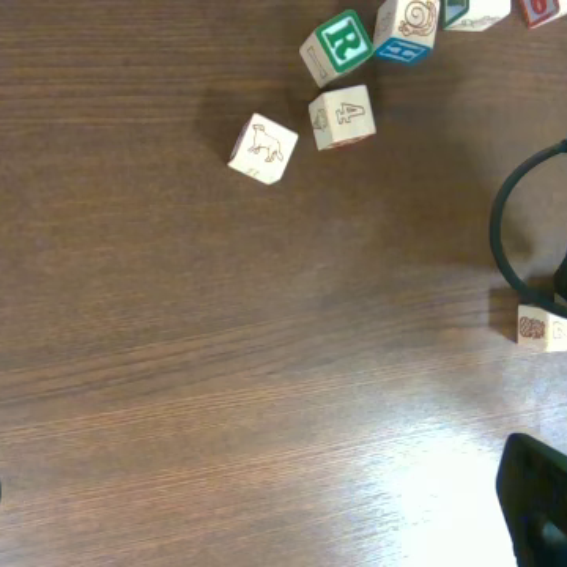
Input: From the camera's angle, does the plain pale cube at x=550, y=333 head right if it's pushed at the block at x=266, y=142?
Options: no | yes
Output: no
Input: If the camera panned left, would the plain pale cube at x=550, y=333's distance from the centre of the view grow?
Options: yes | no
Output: yes
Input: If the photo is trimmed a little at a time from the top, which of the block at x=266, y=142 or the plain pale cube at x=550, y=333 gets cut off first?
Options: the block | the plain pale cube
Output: the block
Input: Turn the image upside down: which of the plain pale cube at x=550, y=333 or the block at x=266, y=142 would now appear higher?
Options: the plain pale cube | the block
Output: the plain pale cube
